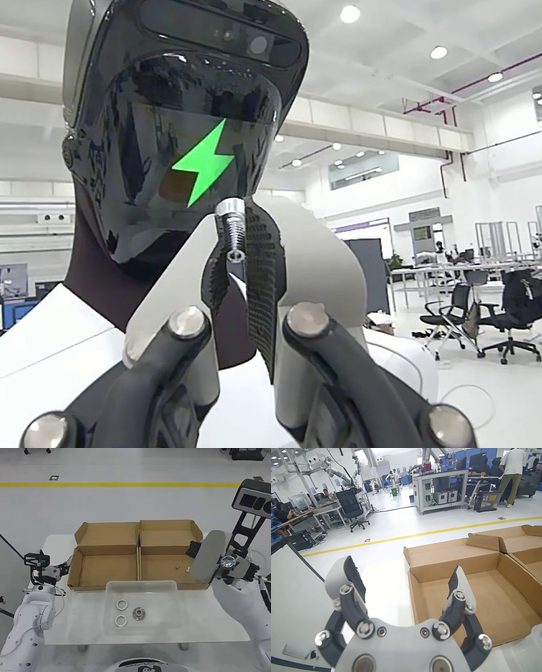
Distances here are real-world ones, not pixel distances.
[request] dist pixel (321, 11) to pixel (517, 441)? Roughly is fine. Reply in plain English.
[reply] Looks like 4.7 metres.
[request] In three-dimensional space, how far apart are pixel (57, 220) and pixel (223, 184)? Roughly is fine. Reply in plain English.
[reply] 7.1 metres
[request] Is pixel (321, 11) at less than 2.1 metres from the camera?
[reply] no
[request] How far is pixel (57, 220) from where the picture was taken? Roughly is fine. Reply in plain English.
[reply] Approximately 6.5 metres.
